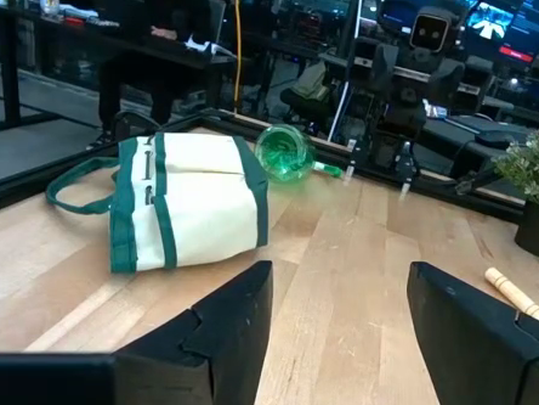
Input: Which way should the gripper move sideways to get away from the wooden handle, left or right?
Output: left
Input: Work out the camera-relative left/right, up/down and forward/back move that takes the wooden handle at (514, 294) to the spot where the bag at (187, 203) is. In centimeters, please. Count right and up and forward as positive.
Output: [-35.5, 10.7, -11.2]
